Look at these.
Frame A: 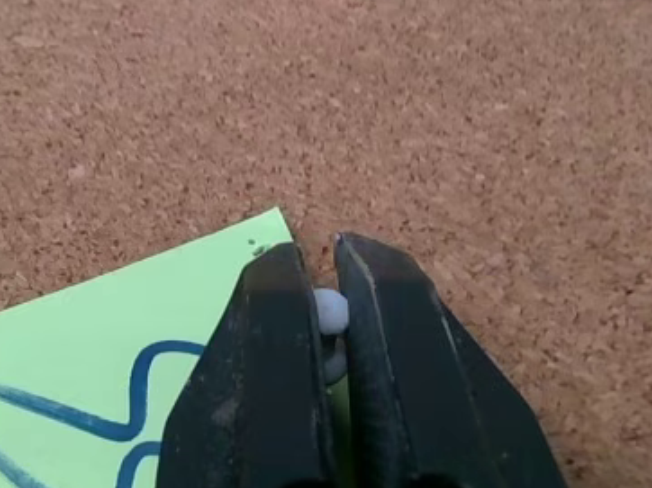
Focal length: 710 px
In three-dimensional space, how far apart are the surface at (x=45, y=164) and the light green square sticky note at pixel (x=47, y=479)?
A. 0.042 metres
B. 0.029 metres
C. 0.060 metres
C.
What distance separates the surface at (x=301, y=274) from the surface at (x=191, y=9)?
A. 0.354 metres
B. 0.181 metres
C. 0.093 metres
C.
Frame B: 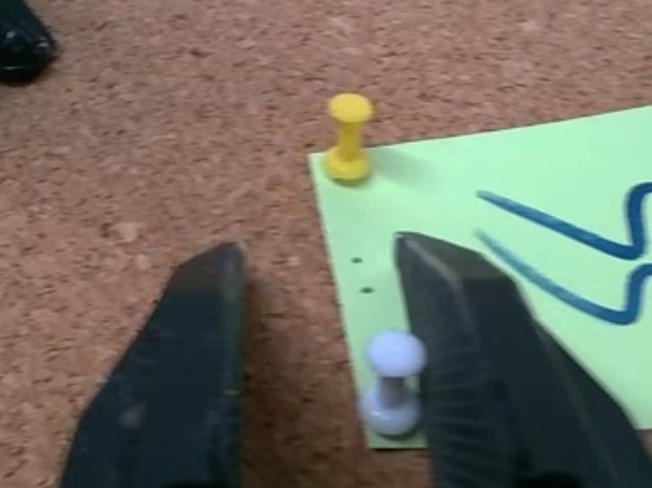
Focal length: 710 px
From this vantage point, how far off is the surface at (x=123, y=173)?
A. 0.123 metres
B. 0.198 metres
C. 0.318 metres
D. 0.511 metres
A.
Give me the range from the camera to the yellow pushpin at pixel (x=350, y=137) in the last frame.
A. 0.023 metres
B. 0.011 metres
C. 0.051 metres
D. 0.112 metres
D.
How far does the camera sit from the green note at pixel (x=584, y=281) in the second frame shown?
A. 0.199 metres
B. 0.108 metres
B.
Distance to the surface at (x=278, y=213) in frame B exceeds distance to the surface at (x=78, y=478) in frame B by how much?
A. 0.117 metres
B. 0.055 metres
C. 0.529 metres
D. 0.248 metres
B.
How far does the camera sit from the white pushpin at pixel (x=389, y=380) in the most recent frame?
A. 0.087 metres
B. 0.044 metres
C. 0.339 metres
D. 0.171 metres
A.
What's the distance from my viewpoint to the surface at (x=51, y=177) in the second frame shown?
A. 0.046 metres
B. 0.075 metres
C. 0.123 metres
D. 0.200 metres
C.
